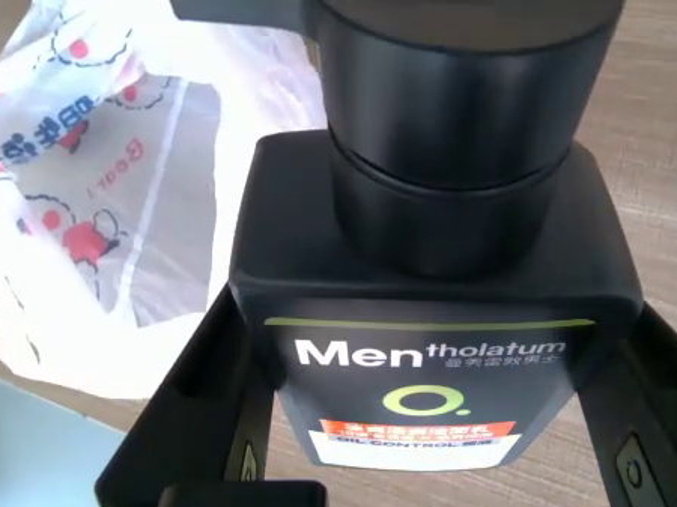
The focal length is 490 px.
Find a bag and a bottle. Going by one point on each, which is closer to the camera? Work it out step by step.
Bag: at (125, 104), depth ~ 41.9 cm
Bottle: at (437, 288), depth ~ 7.8 cm
Comparison: 7.8 < 41.9
Answer: bottle
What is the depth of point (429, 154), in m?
0.06
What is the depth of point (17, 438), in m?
1.30
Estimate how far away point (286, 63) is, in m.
0.32
